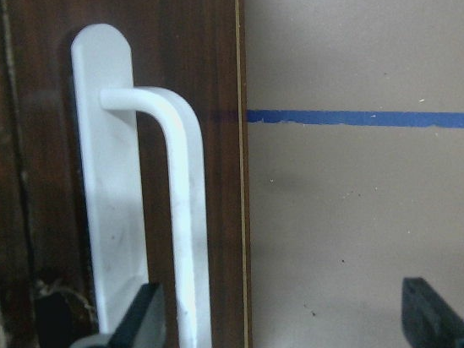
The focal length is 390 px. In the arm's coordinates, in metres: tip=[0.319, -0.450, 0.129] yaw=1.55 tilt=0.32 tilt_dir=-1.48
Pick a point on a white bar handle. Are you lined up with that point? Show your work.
White bar handle: at (182, 195)
Where the gripper would land: (325, 202)
Error right in the picture: about -0.026 m
Error up in the picture: about 0.045 m
Picture right, in the arm's axes = (cos(yaw), sin(yaw)) = (cos(1.55), sin(1.55)) = (0.021, 1.000)
Picture up, in the arm's axes = (-sin(yaw), cos(yaw)) = (-1.000, 0.021)
Move = error right * picture right + error up * picture up = -0.026 * (0.021, 1.000) + 0.045 * (-1.000, 0.021) = (-0.046, -0.025) m
Target = tip + move = (0.319, -0.450) + (-0.046, -0.025) = (0.273, -0.475) m
Distance to move = sqrt((-0.046)^2 + (-0.025)^2) = 0.052 m
Lined up (within 0.02 m)? 0.052 >= 0.02, so no
